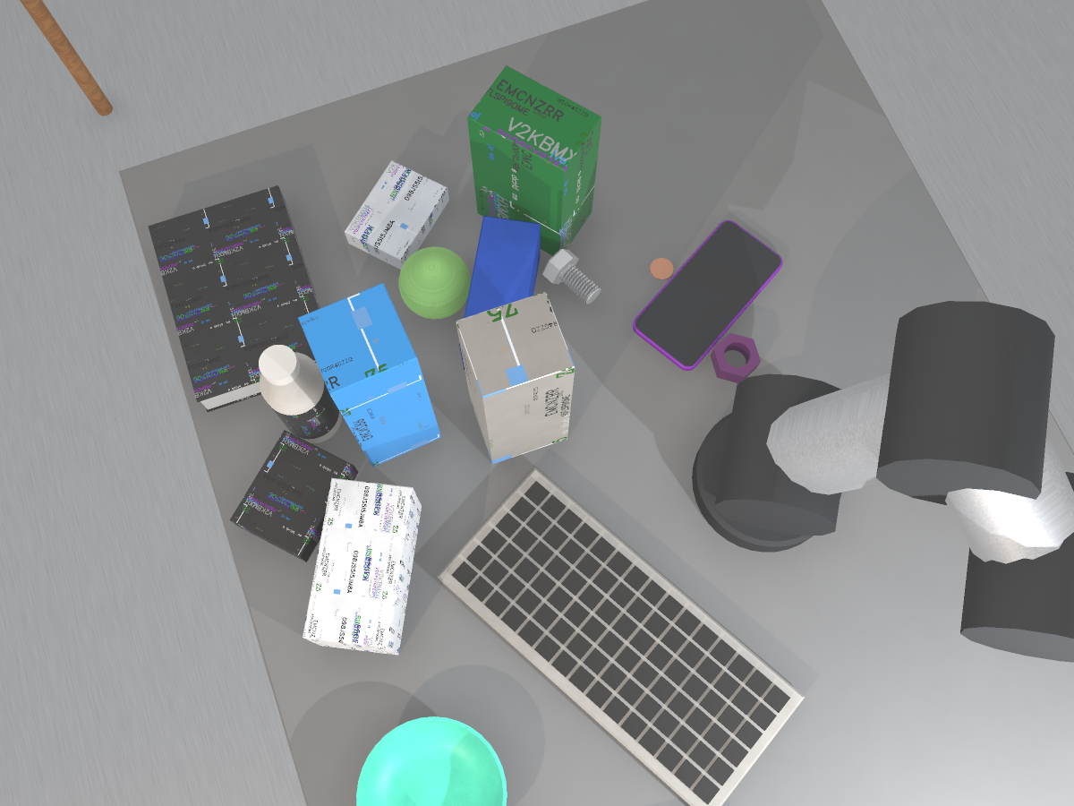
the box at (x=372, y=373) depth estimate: 76.2 cm.
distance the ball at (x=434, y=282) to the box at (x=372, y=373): 20.3 cm.
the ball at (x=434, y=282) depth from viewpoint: 94.4 cm.
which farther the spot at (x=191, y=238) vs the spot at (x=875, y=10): The spot at (x=875, y=10).
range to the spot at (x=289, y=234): 99.5 cm.
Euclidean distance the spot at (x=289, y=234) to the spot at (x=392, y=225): 9.7 cm.
